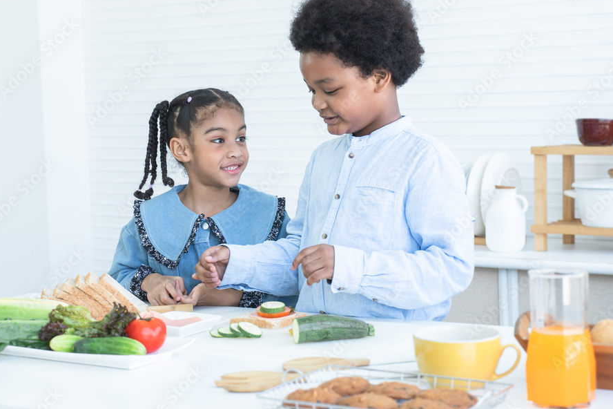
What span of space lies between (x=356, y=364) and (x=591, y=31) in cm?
239

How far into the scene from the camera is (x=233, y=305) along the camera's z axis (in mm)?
1981

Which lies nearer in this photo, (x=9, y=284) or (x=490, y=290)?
(x=490, y=290)

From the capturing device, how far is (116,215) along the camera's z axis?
430cm

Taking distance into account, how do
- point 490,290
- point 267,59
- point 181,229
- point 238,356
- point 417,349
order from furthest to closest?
point 267,59
point 490,290
point 181,229
point 238,356
point 417,349

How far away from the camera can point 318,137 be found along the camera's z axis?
12.1 ft

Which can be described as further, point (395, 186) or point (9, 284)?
point (9, 284)

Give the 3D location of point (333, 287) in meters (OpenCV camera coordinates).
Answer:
(0.06, 0.18, 1.47)

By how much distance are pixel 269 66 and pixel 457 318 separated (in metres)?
1.79

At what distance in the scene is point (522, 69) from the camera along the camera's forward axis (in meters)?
3.12

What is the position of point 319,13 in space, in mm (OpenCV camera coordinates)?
(32, -478, 1716)

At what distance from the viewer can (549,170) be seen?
10.2 feet

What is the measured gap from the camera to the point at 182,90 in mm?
4033

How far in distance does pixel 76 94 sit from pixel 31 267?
3.60 ft

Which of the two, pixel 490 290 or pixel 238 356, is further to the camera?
pixel 490 290

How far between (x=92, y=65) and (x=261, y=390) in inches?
145

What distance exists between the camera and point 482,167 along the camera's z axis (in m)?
2.91

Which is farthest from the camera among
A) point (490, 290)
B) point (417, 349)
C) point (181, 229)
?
point (490, 290)

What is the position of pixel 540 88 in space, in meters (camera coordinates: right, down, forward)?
(1.06, -0.53, 3.10)

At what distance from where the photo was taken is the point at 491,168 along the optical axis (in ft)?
9.30

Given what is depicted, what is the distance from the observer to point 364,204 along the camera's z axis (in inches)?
67.6

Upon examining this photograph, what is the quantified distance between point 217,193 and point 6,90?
2.51 m

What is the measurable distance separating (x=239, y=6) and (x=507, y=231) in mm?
2035
